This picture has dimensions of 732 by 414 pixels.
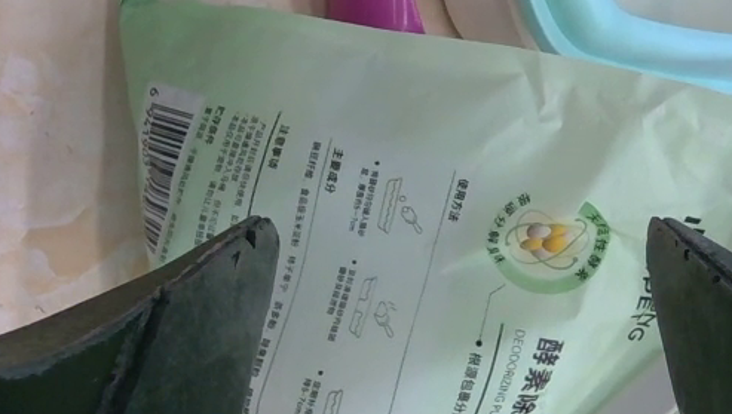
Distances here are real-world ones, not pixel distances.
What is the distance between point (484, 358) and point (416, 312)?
0.105 ft

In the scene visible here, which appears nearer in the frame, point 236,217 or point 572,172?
point 572,172

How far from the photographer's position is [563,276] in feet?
0.801

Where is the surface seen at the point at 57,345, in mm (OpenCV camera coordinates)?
(-37, 16, 85)

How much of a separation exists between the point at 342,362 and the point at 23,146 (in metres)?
0.172

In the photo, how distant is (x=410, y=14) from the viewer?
0.355 metres

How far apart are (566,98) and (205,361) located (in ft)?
0.544

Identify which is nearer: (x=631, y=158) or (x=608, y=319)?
(x=631, y=158)

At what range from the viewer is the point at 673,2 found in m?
0.690

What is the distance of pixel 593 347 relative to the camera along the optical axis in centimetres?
25.7

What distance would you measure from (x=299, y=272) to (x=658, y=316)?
0.163 metres

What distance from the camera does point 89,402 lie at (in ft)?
0.270

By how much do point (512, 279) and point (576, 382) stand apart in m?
0.058

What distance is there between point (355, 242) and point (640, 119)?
12.0 centimetres

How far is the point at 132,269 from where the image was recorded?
0.341 m

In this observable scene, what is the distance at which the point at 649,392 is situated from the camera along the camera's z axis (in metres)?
0.268

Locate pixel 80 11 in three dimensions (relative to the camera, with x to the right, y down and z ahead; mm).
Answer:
(-131, -92, 312)

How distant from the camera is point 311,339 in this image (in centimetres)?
26.3

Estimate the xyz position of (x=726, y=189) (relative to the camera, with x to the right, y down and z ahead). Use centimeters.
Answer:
(12.8, -0.6, 21.1)

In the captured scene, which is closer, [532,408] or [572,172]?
[572,172]

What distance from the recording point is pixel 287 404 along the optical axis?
0.845ft

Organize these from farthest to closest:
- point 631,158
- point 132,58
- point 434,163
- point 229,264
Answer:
point 132,58
point 434,163
point 631,158
point 229,264

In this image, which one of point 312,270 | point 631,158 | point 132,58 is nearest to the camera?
point 631,158
